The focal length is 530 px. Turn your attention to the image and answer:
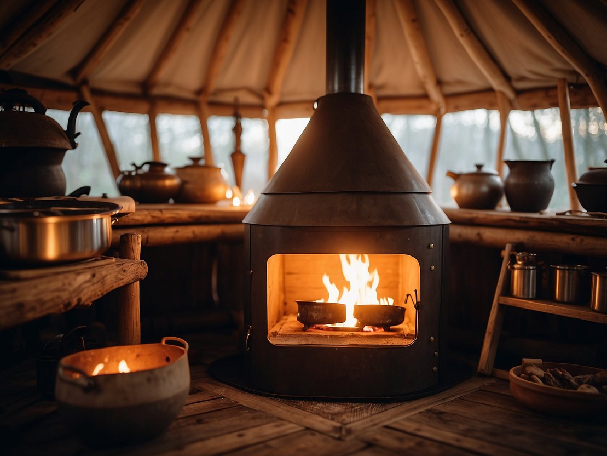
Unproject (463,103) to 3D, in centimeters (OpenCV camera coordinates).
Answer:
(121, -95, 401)

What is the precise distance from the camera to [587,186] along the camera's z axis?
280 cm

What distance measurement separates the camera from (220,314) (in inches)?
149

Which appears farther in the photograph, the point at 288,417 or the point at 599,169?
the point at 599,169

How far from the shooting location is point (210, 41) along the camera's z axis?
3942mm

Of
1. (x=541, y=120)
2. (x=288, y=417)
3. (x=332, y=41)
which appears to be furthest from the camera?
(x=541, y=120)

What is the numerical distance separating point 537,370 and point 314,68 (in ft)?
9.01

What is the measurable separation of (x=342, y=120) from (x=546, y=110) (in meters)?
4.91

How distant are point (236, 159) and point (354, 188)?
1.95 m

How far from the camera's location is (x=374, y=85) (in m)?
4.17

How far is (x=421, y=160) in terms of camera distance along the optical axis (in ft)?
28.1

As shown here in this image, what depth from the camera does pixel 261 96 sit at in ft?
14.4

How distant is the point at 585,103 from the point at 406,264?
168 cm

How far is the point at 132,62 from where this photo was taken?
151 inches

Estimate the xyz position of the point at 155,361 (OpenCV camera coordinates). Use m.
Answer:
(-0.63, 0.56, 2.25)

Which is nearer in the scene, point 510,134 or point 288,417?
point 288,417

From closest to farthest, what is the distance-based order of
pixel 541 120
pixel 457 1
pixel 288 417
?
pixel 288 417, pixel 457 1, pixel 541 120

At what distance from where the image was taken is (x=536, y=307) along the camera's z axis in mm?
2682

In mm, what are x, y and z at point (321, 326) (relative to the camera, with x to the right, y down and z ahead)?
(93, 518, 2796)

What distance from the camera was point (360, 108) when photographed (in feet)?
8.95

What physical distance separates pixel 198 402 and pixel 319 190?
44.1 inches

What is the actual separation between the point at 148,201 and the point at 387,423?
2249mm

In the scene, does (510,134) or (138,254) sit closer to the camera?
(138,254)
